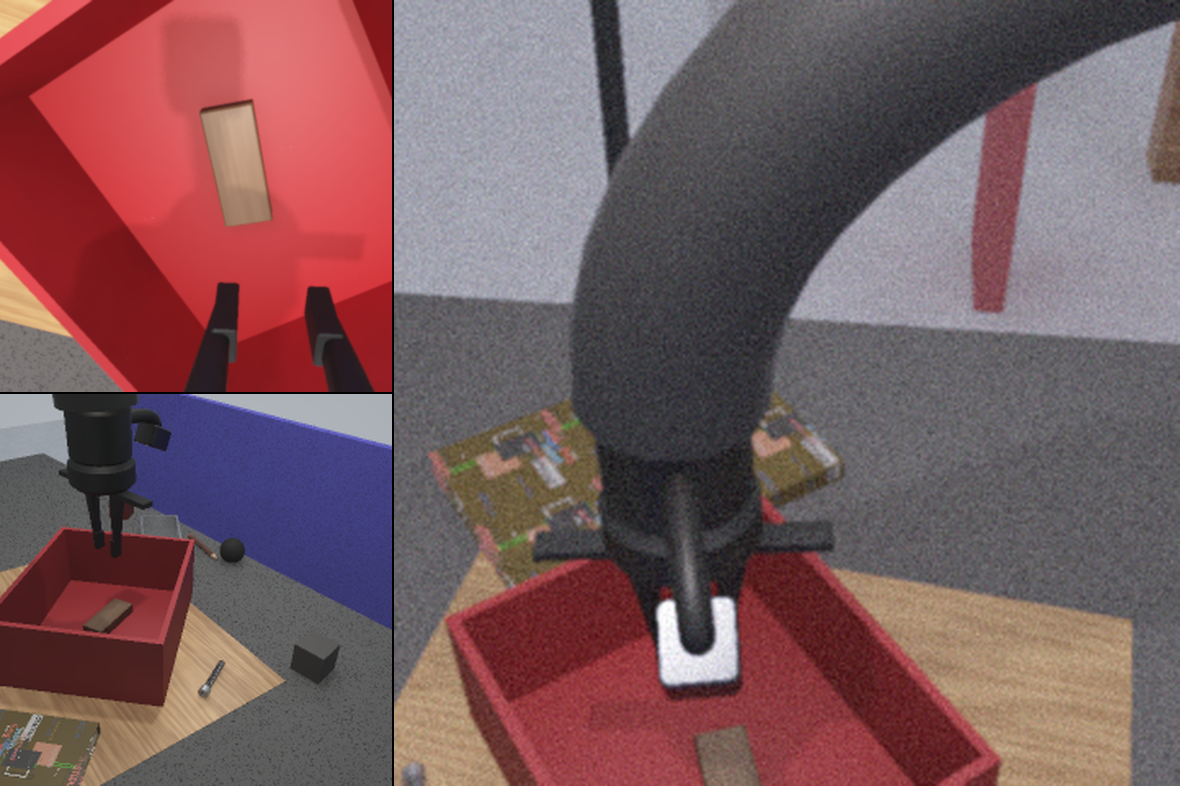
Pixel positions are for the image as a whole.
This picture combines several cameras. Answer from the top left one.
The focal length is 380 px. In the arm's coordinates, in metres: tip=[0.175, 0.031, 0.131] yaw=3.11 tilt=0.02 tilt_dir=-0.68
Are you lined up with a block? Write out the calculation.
Block: at (237, 162)
Spot straight below the gripper: (265, 173)
Error right in the image ≈ -0.015 m
Error up in the image ≈ 0.011 m
Image right, in the arm's axes = (cos(yaw), sin(yaw)) = (cos(3.11), sin(3.11)) = (-1.000, 0.032)
Image up, in the arm's axes = (-sin(yaw), cos(yaw)) = (-0.032, -1.000)
Move = error right · image right + error up · image up = -0.015 · (-1.000, 0.032) + 0.011 · (-0.032, -1.000) = (0.015, -0.011) m
New position = tip + move = (0.175, 0.031) + (0.015, -0.011) = (0.190, 0.020) m
Length of the move = √(0.015² + (-0.011)²) = 0.019 m
Lined up (within 0.02 m)? 0.019 < 0.02, so yes
